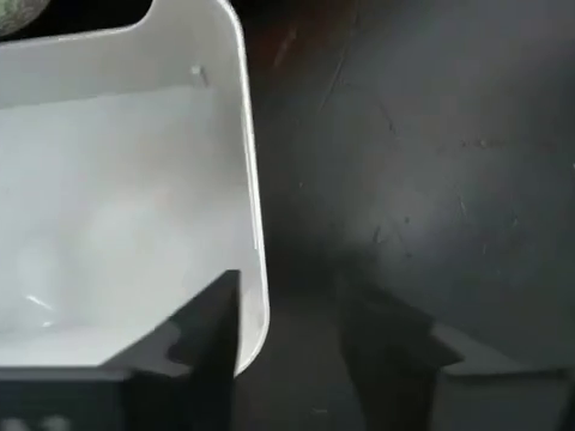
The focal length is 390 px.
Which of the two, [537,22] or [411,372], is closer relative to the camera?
[411,372]

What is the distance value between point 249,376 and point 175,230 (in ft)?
0.282

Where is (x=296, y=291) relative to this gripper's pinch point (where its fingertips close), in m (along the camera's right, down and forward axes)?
(0.004, 0.020, 0.094)

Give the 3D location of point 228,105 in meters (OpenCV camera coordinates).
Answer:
(-0.032, -0.058, 0.204)

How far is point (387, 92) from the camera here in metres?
0.208

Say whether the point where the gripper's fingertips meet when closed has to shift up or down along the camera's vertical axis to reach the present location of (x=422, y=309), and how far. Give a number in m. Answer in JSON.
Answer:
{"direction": "down", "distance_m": 0.029}

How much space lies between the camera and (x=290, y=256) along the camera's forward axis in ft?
0.669

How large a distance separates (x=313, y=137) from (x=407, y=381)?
0.155 metres

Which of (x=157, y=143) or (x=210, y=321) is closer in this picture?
(x=210, y=321)

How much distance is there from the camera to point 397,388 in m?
0.072

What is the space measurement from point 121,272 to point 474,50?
8.65 inches

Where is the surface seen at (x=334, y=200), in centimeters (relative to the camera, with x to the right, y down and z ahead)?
(2.4, -0.8, 20.6)

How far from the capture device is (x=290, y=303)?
203mm

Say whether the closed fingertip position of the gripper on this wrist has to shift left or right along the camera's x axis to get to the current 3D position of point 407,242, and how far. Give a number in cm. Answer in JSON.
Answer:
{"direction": "right", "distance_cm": 6.1}

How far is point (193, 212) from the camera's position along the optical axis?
202mm

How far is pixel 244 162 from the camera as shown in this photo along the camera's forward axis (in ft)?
0.667

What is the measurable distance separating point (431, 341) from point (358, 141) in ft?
0.498

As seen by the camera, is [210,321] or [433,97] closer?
[210,321]

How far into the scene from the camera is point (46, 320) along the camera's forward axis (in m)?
0.197

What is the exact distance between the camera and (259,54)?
20.6 cm

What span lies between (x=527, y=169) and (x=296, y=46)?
136 mm

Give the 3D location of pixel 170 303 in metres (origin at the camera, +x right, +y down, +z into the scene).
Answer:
(-0.062, 0.047, 0.200)

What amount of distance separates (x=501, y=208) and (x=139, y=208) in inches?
7.44

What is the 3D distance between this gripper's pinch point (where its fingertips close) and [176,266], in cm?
10.9

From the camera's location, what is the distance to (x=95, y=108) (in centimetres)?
20.0
